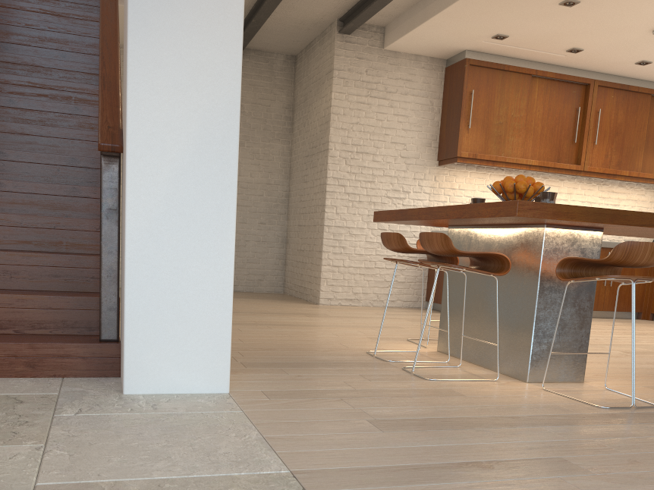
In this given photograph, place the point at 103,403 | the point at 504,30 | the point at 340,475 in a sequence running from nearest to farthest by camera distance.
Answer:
the point at 340,475, the point at 103,403, the point at 504,30

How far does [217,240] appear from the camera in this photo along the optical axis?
281cm

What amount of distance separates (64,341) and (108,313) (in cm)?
24

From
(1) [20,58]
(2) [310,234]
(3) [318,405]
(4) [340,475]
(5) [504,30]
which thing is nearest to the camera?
(4) [340,475]

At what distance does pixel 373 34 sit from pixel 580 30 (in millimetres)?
2118

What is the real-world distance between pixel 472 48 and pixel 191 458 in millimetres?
6433

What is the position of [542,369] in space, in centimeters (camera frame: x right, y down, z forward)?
(117, 67, 353)

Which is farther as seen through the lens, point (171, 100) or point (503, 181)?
point (503, 181)

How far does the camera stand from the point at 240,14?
2.83 metres

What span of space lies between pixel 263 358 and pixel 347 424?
1.41 meters

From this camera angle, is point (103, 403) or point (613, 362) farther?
point (613, 362)

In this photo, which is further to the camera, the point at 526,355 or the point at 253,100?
the point at 253,100

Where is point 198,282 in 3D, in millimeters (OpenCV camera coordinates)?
(-540, 158, 2784)

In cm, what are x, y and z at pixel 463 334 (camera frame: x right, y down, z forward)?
(80, 52, 386)

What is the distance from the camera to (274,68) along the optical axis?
8.87m

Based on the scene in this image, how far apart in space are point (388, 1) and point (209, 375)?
4731 millimetres

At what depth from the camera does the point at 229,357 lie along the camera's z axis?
283 centimetres

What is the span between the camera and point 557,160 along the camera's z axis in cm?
797

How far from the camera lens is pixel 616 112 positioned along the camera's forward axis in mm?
8165

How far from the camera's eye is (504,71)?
7.67 metres

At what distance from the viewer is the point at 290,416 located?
2.49m

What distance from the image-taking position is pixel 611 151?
816 cm

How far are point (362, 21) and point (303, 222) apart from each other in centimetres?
233
